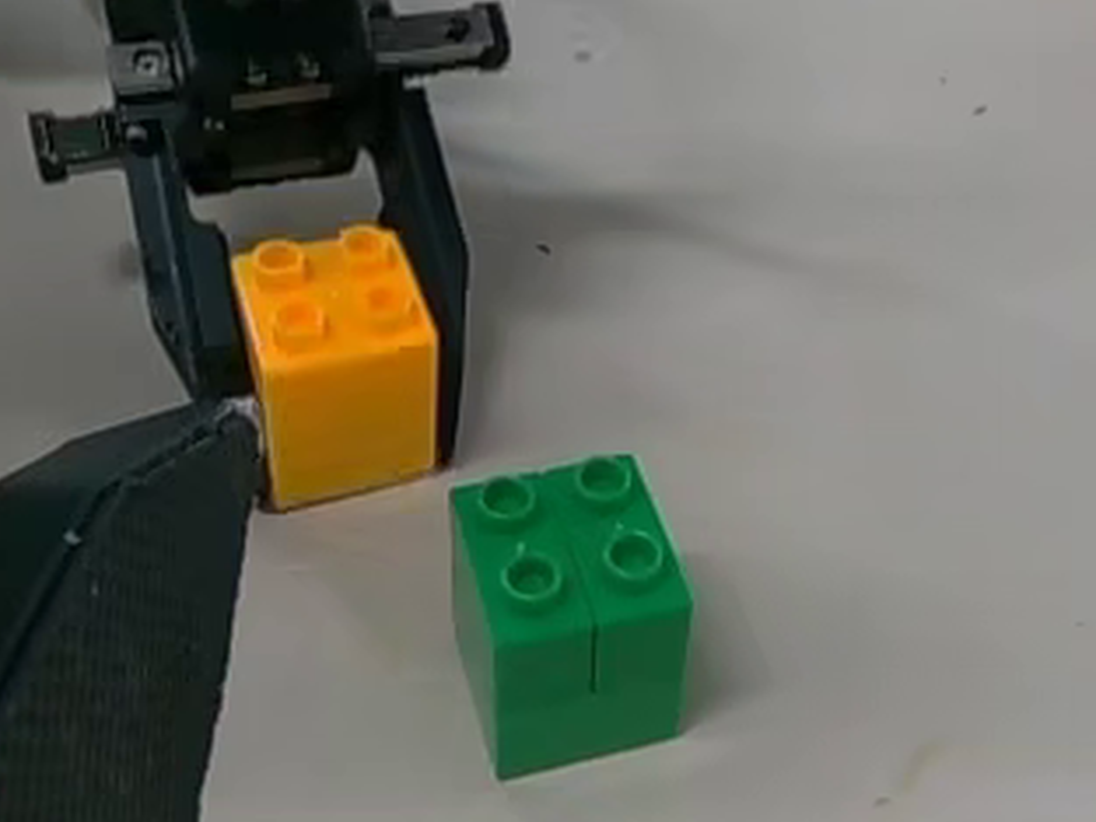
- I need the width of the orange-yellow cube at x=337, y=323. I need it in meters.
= 0.031
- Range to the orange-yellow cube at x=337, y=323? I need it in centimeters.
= 24.1
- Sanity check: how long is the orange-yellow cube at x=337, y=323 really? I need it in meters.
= 0.045
